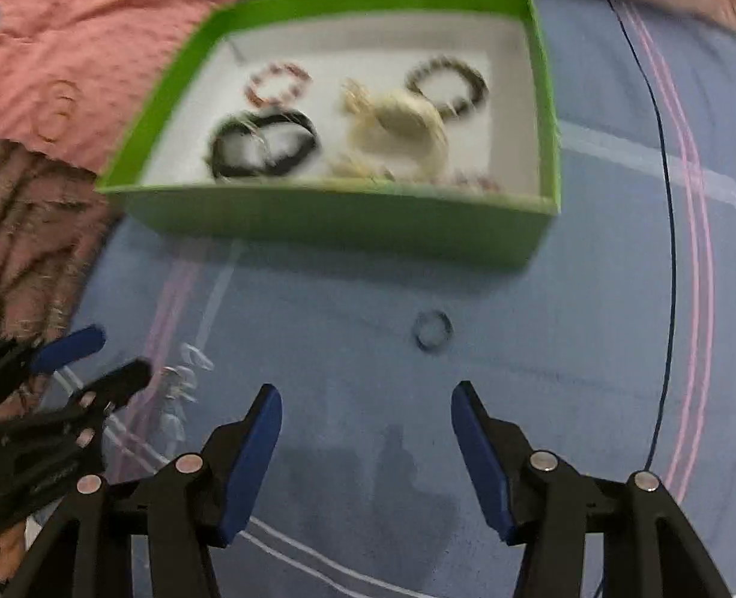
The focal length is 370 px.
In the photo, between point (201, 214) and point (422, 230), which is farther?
point (201, 214)

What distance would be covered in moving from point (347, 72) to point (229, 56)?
0.132 meters

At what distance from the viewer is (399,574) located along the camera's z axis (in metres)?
0.168

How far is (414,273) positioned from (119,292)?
9.61 inches

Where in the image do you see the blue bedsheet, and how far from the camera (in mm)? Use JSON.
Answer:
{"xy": [645, 326], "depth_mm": 176}

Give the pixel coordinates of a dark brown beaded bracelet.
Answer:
(450, 83)

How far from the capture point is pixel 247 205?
0.189 m

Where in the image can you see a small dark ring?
[432,329]

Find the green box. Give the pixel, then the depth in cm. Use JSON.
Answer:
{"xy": [351, 221], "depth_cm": 18.5}

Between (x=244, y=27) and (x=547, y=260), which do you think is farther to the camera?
(x=244, y=27)

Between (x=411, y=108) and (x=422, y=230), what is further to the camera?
(x=411, y=108)

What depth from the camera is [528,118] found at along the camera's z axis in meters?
0.223

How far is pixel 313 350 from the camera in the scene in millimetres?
216

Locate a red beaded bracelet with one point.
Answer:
[279, 83]

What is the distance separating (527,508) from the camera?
64mm

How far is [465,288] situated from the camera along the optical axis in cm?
20.7

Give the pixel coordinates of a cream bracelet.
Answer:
(399,125)

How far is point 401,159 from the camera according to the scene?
235 millimetres

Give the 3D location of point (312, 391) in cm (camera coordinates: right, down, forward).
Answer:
(-3.2, 5.4, 20.9)

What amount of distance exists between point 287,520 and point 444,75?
33.5 centimetres

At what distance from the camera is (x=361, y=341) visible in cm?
21.1

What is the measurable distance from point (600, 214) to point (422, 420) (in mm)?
171

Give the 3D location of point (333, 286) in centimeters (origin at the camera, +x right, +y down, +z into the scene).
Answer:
(-2.1, -0.7, 22.4)
